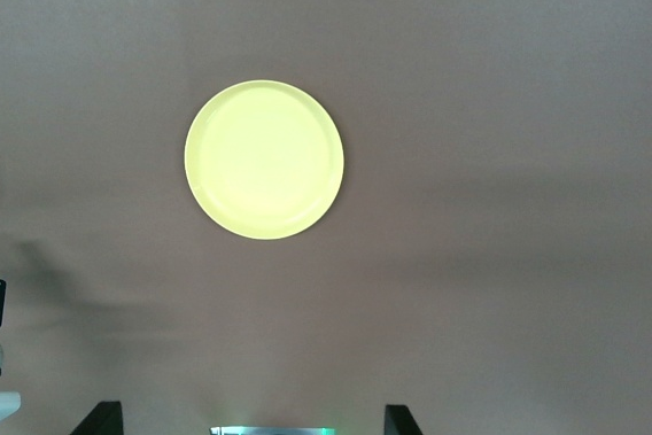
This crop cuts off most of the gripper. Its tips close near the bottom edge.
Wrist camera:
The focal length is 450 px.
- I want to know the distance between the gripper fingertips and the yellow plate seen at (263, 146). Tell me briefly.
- Approximately 16.0 inches.
